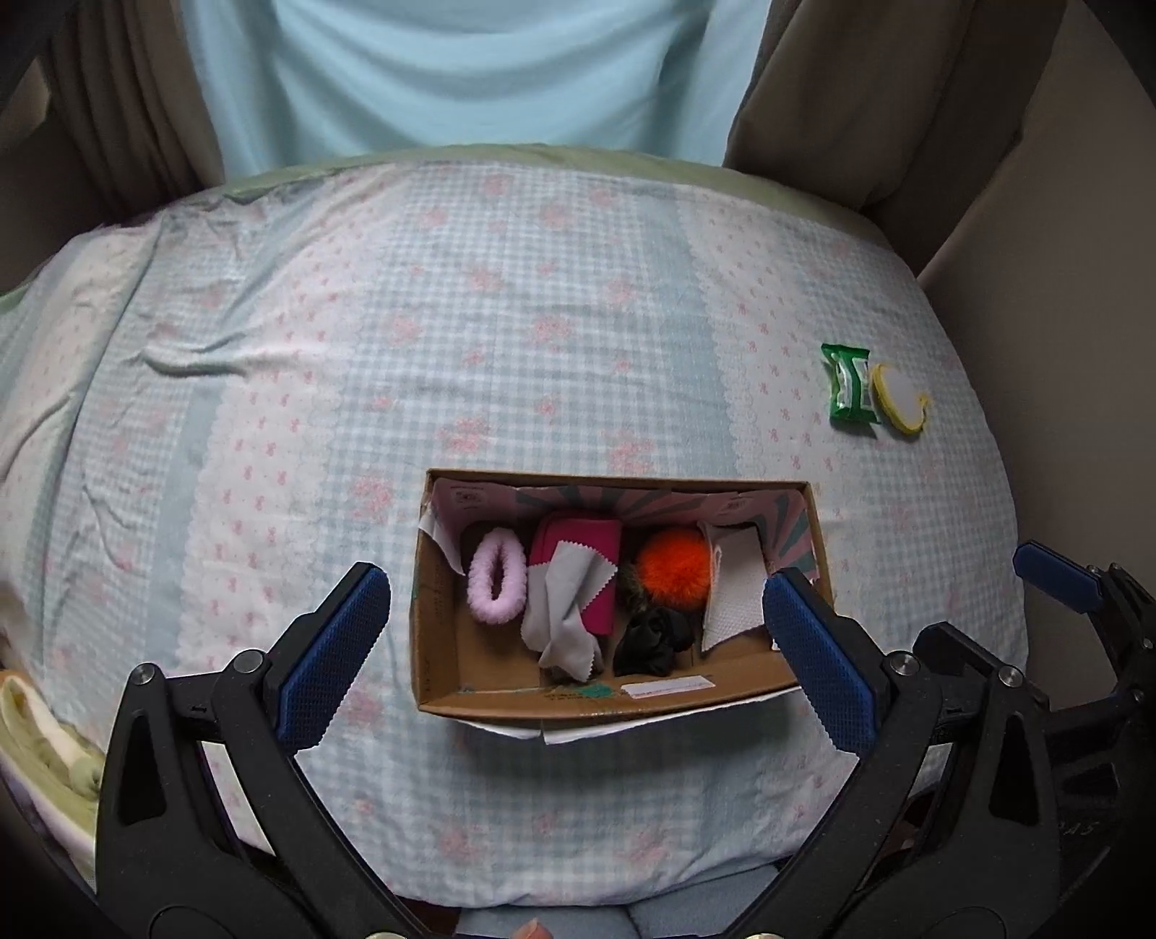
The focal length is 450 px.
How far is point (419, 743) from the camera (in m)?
0.305
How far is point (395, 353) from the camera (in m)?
0.468
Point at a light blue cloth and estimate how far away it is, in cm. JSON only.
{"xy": [612, 63], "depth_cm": 69.1}
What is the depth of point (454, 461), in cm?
42.7
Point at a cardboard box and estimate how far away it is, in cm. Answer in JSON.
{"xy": [475, 673], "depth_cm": 33.9}
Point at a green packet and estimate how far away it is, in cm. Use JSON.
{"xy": [849, 363], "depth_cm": 50.4}
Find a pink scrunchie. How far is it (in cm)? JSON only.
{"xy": [499, 546], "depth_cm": 35.1}
